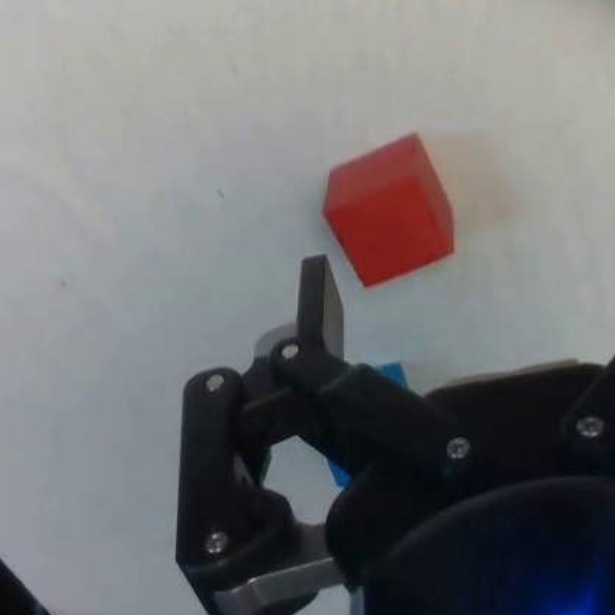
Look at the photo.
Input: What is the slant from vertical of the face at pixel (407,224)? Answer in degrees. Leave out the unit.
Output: 89
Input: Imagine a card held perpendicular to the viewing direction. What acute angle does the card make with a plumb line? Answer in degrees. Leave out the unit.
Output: 56
